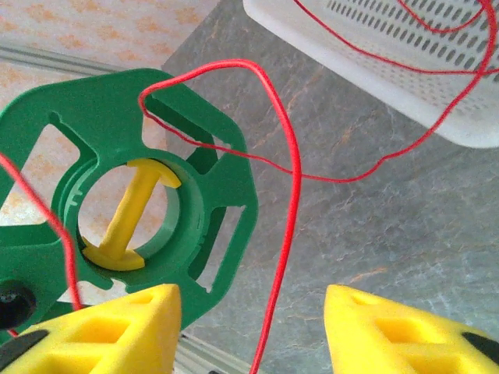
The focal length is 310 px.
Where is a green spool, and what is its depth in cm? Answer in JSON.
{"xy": [94, 109], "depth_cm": 23.4}
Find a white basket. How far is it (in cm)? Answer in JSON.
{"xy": [378, 26], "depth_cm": 34.7}
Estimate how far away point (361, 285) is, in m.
0.374
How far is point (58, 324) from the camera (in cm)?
6.7
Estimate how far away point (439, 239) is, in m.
0.306
